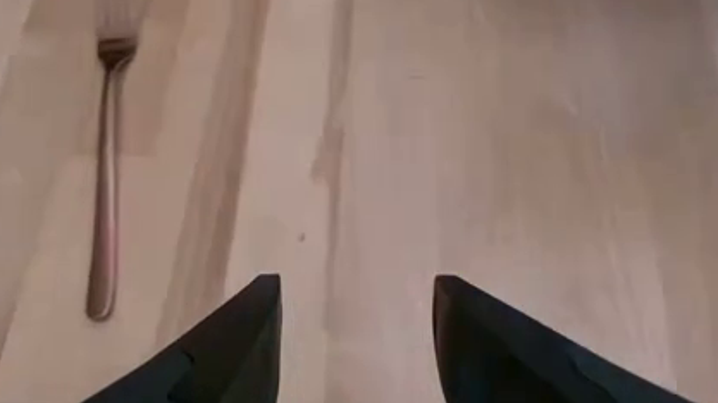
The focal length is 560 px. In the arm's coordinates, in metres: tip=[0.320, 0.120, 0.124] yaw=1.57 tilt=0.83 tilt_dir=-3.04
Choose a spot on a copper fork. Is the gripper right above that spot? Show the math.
Copper fork: at (107, 126)
Where the gripper would land: (369, 386)
Error right in the image: about -0.127 m
Error up in the image: about 0.128 m
Image right, in the arm's axes = (cos(yaw), sin(yaw)) = (cos(1.57), sin(1.57)) = (0.001, 1.000)
Image up, in the arm's axes = (-sin(yaw), cos(yaw)) = (-1.000, 0.001)
Move = error right * image right + error up * image up = -0.127 * (0.001, 1.000) + 0.128 * (-1.000, 0.001) = (-0.128, -0.127) m
New position = tip + move = (0.320, 0.120) + (-0.128, -0.127) = (0.192, -0.007) m
Length of the move = sqrt((-0.128)^2 + (-0.127)^2) = 0.180 m
Lined up (within 0.02 m)? 0.180 >= 0.02, so no
